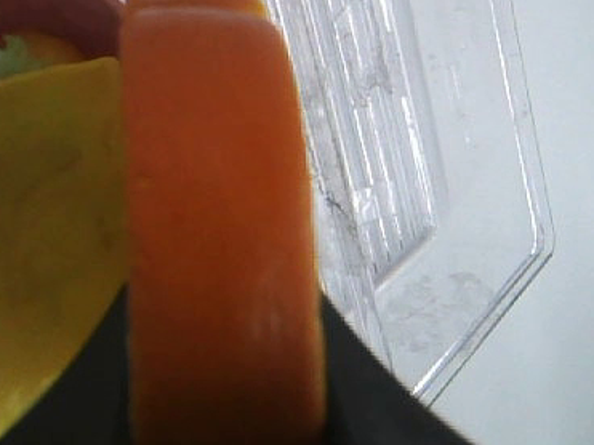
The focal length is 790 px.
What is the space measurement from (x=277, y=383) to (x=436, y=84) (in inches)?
12.14

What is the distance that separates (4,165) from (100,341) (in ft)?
0.262

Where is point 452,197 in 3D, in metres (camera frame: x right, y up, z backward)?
(0.074, 0.012, -0.389)

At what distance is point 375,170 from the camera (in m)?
0.338

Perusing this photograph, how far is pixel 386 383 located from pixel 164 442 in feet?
0.086

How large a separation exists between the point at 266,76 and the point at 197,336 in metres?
0.028

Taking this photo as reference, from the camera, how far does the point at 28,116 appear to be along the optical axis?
6.54 inches

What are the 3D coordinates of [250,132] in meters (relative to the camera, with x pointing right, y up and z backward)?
(-0.005, 0.009, -0.080)

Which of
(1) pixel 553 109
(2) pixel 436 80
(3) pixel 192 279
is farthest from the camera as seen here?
(1) pixel 553 109

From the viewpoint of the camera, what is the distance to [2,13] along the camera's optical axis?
0.181 m

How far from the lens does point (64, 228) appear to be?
0.564 feet

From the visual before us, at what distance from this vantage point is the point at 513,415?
0.457 meters

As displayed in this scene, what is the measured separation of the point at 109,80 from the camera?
181mm

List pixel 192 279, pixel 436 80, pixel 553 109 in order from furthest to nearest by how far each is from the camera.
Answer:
1. pixel 553 109
2. pixel 436 80
3. pixel 192 279

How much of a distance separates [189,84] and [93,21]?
11.9cm

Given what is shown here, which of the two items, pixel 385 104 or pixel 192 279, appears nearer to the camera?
pixel 192 279

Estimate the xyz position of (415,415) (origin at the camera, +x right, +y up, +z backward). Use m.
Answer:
(0.012, -0.019, -0.085)

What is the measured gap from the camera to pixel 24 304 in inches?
6.51

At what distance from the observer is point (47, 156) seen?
170mm

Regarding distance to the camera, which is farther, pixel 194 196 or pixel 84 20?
pixel 84 20

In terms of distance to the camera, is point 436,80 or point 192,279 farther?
point 436,80

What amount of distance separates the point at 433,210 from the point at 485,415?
0.120 meters

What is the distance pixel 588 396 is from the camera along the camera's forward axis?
1.792ft
